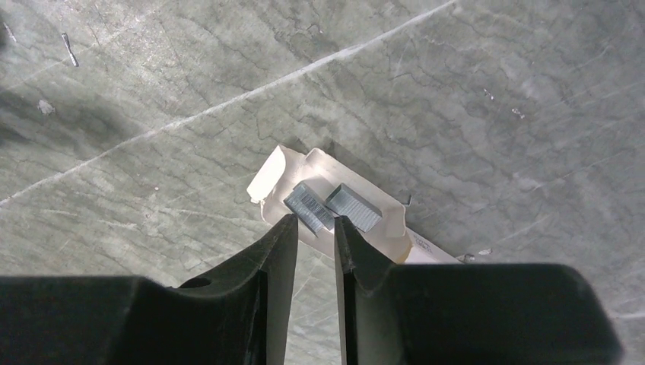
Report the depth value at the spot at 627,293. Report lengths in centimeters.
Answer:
20.2
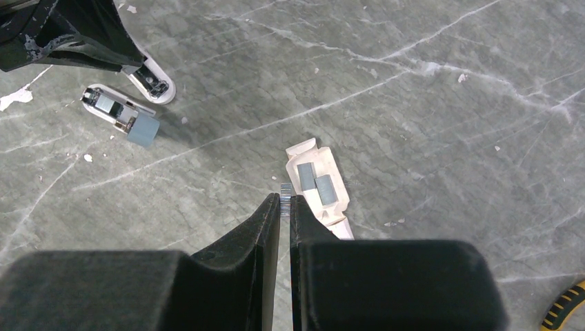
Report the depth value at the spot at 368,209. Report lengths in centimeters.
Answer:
28.6
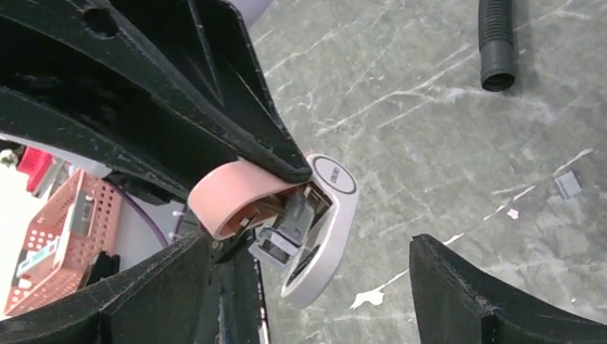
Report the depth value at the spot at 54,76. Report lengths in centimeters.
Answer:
16.7
